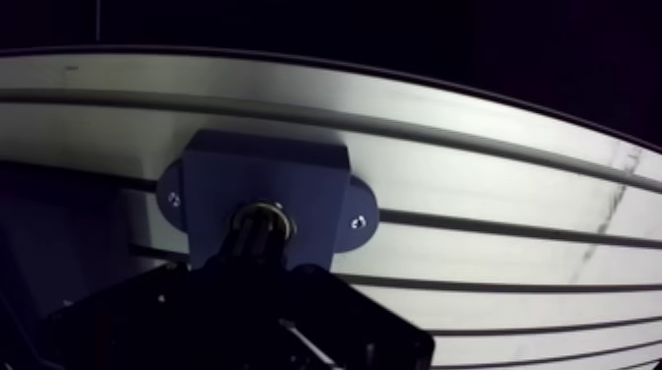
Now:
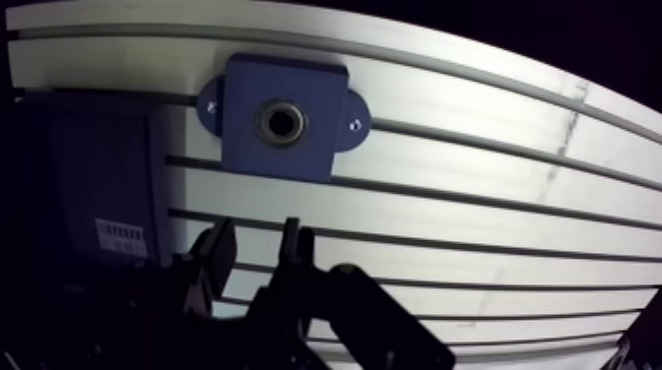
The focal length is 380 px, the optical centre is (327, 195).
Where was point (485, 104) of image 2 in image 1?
[520, 186]
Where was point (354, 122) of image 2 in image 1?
[357, 219]
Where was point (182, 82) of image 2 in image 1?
[138, 163]
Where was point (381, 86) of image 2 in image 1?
[392, 170]
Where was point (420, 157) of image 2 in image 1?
[436, 250]
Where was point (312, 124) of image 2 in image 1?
[302, 229]
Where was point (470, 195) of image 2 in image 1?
[492, 283]
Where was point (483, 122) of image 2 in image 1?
[516, 206]
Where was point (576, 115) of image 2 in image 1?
[624, 188]
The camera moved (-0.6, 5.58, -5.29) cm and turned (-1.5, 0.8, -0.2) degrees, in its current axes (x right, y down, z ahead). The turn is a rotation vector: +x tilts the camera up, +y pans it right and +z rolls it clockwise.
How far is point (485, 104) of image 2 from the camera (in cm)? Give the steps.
Same point in image 1: (520, 186)
Lens distortion: too large to triangulate
Depth ≈ 25.2 cm
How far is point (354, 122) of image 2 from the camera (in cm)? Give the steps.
Same point in image 1: (357, 219)
Lens distortion: small
Without the rotation = (357, 219) rotated by (1.5, -0.8, 0.2) degrees = (352, 209)
Shift in y = 209 - 122 = 87 px
Pixels from centre = 209 - 195 = 14 px
Depth = (focal length · move down - pixels from centre · move ahead) / shift = (380 · 5.58 - 14 · (-5.29)) / 87 = (2120.4 - (-74.06)) / 87 = 2194.46 / 87 = 25.2 cm
